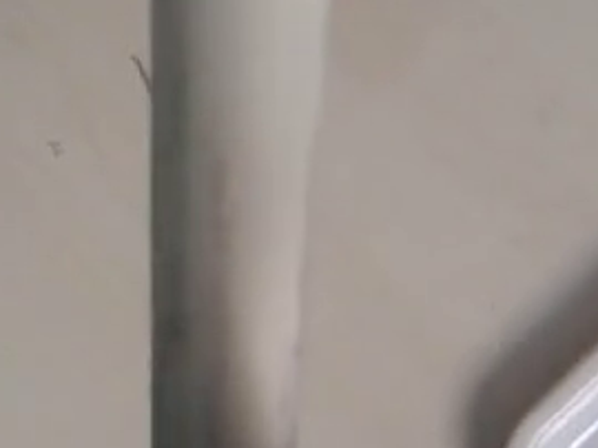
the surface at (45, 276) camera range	31 cm
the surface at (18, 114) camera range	31 cm
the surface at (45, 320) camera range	31 cm
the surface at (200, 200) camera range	9 cm
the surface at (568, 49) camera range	30 cm
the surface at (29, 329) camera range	31 cm
